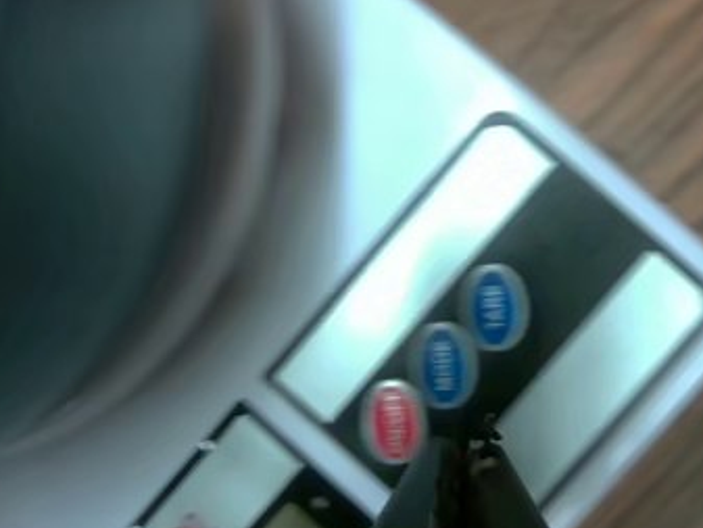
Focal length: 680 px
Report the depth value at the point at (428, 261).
125 mm.
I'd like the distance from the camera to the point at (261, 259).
133 mm.
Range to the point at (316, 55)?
131 mm.
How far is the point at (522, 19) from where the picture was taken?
142 mm.
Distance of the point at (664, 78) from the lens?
131 mm.
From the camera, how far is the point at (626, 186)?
116 mm.
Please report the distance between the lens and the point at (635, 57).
134 mm.
